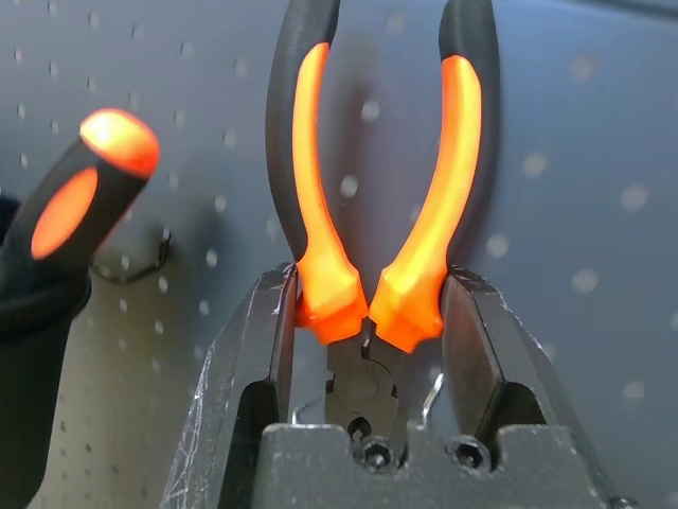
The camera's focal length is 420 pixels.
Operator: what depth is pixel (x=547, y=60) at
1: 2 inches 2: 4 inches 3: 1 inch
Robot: 2
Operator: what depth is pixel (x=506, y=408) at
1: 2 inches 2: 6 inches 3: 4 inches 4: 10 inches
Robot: 3
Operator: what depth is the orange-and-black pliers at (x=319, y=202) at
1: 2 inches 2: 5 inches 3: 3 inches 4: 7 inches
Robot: 2
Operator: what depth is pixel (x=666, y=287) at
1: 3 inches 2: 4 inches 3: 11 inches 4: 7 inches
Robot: 2
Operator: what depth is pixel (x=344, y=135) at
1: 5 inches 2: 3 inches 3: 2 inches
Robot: 1
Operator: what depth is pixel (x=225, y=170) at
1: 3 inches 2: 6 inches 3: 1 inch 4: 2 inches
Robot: 2
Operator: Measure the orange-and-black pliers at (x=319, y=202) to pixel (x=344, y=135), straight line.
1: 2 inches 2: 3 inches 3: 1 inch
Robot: 3
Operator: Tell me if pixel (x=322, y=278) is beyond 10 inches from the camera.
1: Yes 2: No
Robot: 2
